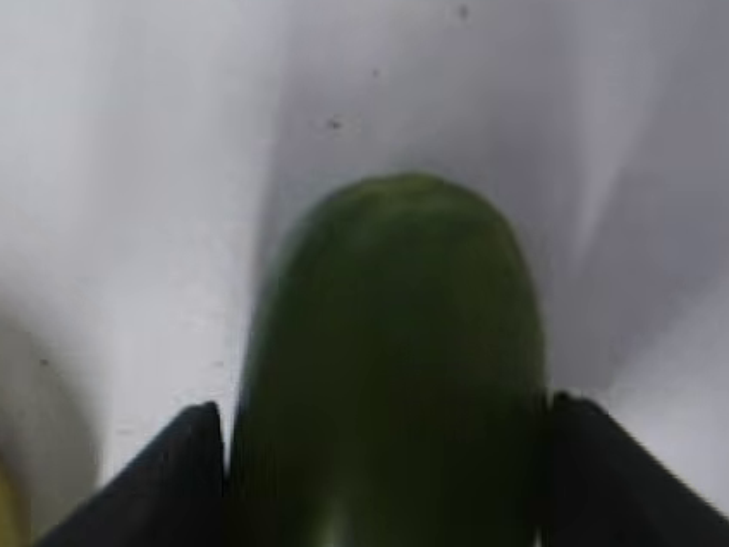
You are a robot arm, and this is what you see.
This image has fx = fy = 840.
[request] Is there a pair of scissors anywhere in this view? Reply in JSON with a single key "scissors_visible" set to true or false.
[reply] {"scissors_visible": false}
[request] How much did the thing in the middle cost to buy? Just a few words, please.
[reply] Can't tell its price from a photo.
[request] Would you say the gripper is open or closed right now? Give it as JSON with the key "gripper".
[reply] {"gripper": "open"}
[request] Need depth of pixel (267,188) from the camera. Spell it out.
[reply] One hundred thirty-seven millimetres.
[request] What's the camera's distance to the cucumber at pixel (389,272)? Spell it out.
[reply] One hundred seven millimetres.
